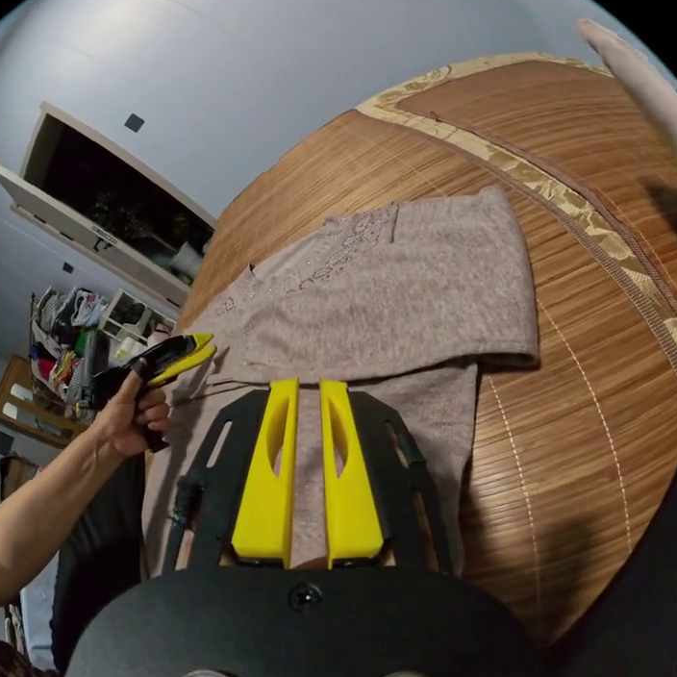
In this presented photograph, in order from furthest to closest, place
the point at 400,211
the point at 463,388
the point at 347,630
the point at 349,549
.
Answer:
the point at 400,211, the point at 463,388, the point at 349,549, the point at 347,630

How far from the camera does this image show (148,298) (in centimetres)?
233.7

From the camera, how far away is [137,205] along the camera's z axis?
2467 millimetres

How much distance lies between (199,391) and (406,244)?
40.1 centimetres

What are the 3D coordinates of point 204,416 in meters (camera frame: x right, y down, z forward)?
(-0.218, 0.120, 0.388)

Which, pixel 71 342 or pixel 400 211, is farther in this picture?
pixel 71 342

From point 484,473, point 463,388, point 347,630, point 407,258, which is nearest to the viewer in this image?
point 347,630

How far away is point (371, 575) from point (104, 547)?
56.0 centimetres

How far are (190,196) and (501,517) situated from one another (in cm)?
228.6

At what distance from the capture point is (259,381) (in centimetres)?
34.1

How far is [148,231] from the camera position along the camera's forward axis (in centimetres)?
279.0

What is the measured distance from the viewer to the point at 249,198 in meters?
1.06

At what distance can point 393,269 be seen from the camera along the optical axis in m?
0.30

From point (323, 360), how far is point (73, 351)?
9.890 feet

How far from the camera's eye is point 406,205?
0.36m

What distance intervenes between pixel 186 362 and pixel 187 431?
0.482 feet

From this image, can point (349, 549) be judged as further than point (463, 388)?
No

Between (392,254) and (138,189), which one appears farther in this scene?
(138,189)

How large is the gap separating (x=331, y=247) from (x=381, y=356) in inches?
9.10

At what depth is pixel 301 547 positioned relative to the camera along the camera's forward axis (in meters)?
0.18

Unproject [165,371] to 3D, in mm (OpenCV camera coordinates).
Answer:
(-238, 36, 323)

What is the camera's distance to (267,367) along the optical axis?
0.35 metres

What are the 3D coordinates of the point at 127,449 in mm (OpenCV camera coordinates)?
(-290, 138, 273)
